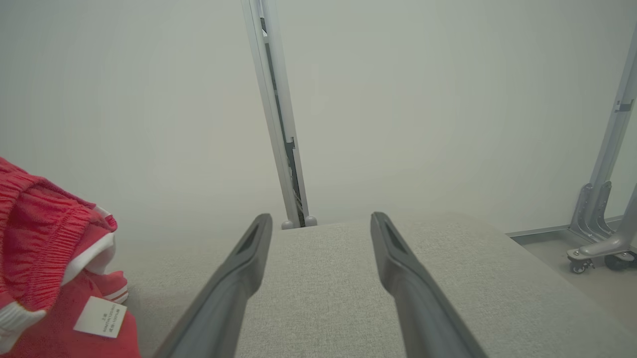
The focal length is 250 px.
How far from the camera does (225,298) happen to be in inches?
2.65

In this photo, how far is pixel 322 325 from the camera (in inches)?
10.72

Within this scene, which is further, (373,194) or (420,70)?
(373,194)

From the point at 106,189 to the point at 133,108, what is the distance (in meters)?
0.27

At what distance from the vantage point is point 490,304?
278 mm

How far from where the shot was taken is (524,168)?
2.475 ft

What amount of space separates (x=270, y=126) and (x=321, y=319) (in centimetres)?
54.5

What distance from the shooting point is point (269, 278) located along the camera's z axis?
0.35m

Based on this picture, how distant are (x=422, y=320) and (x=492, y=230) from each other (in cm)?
46.4

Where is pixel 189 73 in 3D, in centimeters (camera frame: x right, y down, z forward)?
(-32.5, -32.0, 61.6)

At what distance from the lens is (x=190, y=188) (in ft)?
2.42

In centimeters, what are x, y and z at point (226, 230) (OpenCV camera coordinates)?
(-29.7, 10.3, 79.7)

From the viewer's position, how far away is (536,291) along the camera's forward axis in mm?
289

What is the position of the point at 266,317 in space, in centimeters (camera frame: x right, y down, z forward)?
(-6.0, 14.0, 28.8)

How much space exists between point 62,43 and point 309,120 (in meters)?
0.64

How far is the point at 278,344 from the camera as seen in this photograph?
25.7 centimetres

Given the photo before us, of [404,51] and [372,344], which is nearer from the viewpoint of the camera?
[372,344]

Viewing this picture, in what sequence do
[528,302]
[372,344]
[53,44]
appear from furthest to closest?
[53,44]
[528,302]
[372,344]

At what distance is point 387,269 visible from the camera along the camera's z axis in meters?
0.08

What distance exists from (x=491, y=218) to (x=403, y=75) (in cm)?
56.5

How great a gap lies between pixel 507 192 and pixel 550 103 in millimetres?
281

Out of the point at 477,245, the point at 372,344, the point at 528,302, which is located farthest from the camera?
the point at 477,245

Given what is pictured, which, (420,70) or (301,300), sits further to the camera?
(420,70)
